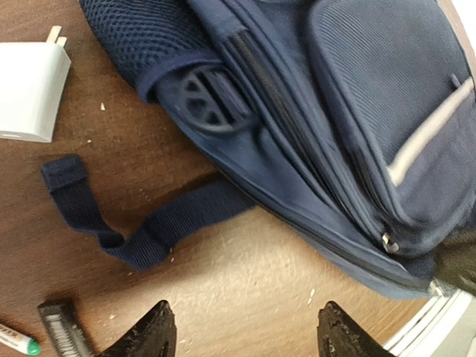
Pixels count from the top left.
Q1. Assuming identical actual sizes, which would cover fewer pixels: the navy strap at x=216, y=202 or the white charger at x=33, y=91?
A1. the navy strap

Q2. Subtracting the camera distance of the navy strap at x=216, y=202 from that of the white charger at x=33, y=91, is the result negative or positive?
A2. negative

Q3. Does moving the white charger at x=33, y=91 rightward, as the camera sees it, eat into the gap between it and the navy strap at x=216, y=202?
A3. yes

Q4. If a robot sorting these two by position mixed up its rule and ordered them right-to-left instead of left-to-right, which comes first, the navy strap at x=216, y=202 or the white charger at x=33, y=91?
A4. the navy strap

